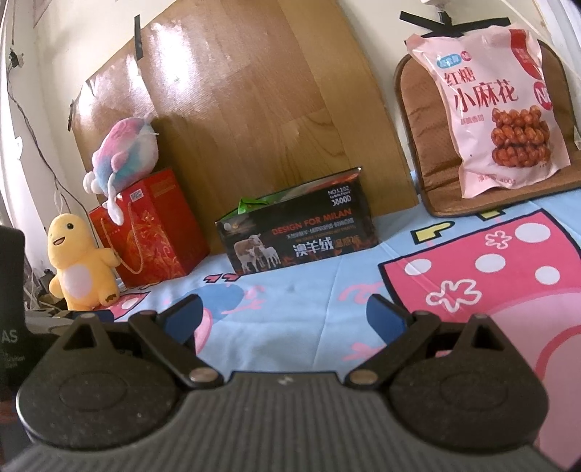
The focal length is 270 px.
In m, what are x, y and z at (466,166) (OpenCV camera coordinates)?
(0.246, -0.093, 0.299)

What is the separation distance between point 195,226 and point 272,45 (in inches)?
14.78

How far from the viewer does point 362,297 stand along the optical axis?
0.724 feet

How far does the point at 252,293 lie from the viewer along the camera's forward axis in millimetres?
307

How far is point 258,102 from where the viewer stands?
0.41m

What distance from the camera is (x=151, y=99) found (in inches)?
18.44

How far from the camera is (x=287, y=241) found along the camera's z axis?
1.092ft

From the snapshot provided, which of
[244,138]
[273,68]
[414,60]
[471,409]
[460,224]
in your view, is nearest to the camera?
[471,409]

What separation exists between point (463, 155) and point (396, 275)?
20.9cm

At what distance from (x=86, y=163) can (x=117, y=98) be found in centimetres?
24.2

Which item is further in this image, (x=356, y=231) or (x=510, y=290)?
(x=356, y=231)

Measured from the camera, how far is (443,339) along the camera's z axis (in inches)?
2.79

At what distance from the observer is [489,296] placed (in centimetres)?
14.8

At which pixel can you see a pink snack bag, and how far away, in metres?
[498, 113], 0.231 metres

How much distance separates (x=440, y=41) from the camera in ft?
0.80

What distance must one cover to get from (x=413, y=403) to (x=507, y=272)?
0.599 feet

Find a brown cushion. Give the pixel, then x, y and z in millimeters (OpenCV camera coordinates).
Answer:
[421,120], at (208, -175, 349)

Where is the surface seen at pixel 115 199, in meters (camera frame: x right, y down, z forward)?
(-0.326, -0.068, 0.443)

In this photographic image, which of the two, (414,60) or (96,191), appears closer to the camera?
(414,60)
